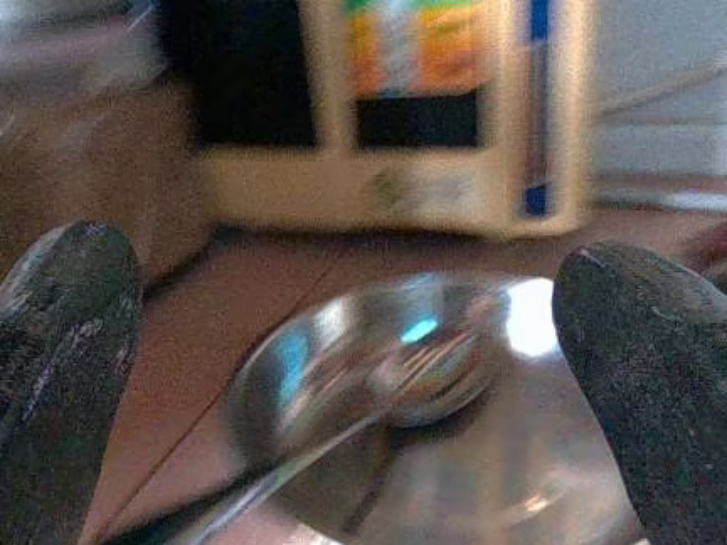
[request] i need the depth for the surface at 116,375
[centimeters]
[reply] About 8.9 cm.
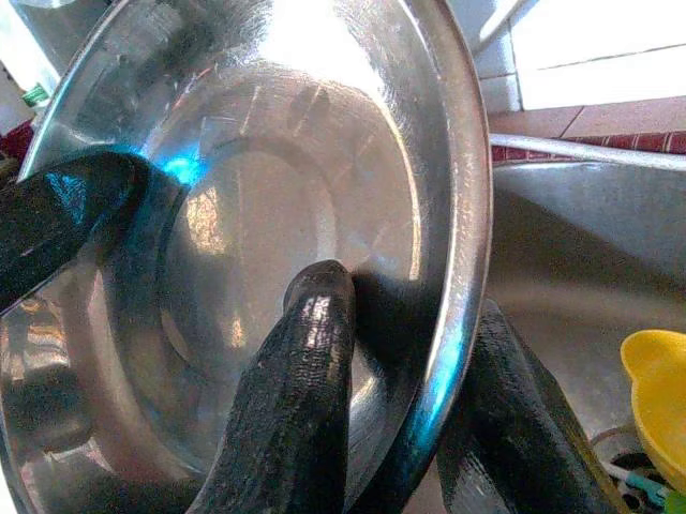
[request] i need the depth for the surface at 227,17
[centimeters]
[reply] About 13.7 cm.
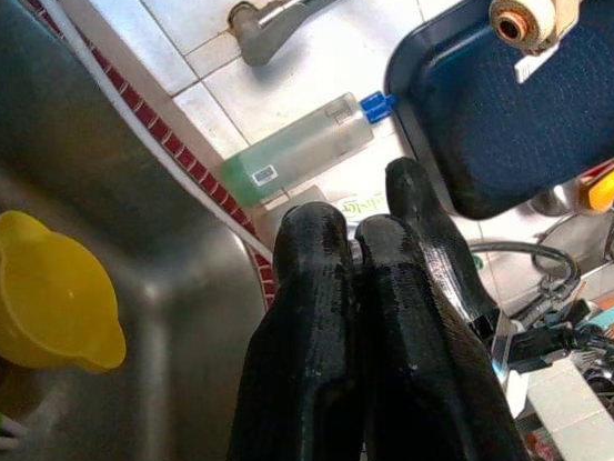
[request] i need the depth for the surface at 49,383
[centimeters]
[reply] About 37.1 cm.
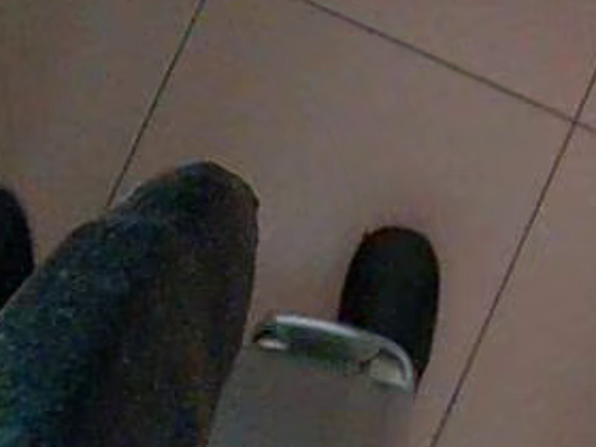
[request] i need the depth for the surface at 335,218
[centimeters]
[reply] About 66.1 cm.
